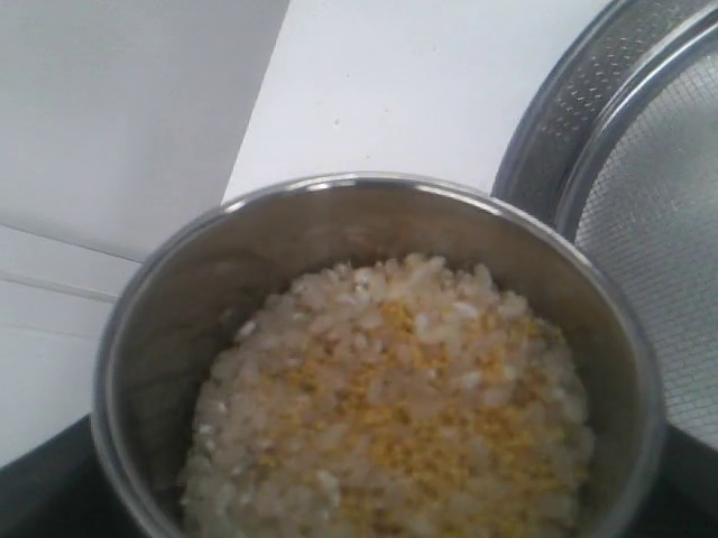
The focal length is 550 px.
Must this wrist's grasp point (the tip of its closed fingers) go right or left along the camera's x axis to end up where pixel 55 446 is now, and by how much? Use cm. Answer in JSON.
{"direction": "left", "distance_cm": 4.0}

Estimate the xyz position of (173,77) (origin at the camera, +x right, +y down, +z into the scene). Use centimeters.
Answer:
(-27.6, -24.9, 83.1)

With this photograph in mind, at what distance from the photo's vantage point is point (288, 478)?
0.072 metres

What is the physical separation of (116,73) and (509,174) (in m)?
0.730

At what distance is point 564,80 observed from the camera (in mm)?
183

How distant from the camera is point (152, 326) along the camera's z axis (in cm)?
9.3

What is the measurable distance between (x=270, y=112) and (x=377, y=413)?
0.374 metres

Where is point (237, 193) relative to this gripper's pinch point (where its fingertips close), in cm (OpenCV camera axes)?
(-9.5, -7.1, 30.8)

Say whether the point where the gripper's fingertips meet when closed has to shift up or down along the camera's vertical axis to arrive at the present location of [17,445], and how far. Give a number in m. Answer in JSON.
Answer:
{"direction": "down", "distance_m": 0.236}

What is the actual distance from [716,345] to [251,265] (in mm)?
160

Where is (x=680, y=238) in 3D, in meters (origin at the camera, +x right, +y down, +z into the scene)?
(0.117, -0.002, 0.202)

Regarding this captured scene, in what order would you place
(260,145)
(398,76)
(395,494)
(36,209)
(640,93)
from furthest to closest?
1. (36,209)
2. (260,145)
3. (398,76)
4. (640,93)
5. (395,494)

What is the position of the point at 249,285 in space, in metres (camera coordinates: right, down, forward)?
(-0.022, 0.008, 0.112)

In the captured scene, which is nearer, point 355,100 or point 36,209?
point 355,100

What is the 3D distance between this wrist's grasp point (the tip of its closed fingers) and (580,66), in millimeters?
131

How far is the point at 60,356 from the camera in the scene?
0.766 meters

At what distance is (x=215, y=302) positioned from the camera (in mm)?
107

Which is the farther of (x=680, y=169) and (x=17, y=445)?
(x=17, y=445)

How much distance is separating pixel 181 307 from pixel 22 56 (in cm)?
73.5

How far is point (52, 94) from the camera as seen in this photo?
715mm

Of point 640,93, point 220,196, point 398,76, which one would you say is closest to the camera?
point 640,93

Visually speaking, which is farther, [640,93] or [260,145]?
[260,145]

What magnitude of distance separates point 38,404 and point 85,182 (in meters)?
0.307

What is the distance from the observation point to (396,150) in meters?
0.325

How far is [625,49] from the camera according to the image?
0.620ft

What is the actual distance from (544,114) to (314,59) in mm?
267

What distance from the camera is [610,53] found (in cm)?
18.6
